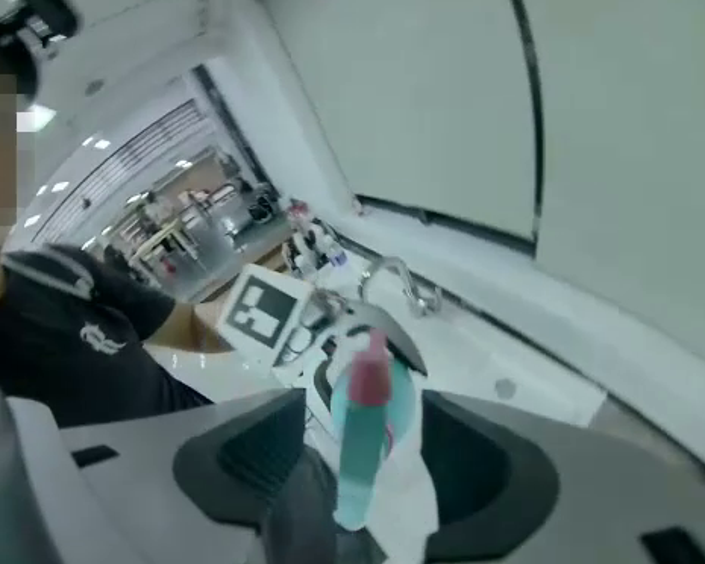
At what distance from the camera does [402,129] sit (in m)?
1.200

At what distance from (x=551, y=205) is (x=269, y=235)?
2998mm

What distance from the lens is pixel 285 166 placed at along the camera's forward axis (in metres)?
2.631

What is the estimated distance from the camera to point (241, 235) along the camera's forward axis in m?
3.300

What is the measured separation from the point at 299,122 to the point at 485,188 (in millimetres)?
1633

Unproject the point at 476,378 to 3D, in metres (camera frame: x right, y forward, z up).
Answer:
(0.301, 0.493, -0.236)

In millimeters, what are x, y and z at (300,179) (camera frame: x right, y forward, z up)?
(-613, 2539, 1210)

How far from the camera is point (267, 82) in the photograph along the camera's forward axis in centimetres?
156.6

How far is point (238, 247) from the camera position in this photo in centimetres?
304.9

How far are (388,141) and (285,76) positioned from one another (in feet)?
3.696

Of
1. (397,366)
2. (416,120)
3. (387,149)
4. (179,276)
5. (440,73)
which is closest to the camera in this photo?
(397,366)

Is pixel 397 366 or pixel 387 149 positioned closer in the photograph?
pixel 397 366

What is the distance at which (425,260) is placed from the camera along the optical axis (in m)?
1.434

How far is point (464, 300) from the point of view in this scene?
3.992ft

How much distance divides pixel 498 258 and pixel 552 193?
0.481 m

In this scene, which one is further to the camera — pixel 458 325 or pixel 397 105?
pixel 397 105

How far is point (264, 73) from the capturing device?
1.489 meters

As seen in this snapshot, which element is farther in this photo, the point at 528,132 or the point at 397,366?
the point at 528,132

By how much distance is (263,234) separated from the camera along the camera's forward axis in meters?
3.081

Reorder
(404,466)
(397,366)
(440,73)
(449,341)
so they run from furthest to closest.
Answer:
1. (440,73)
2. (449,341)
3. (404,466)
4. (397,366)

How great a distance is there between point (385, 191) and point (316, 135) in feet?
2.780

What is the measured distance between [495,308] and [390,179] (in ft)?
3.821

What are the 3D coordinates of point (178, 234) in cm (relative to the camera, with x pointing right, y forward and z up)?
(-286.4, 320.1, 77.1)
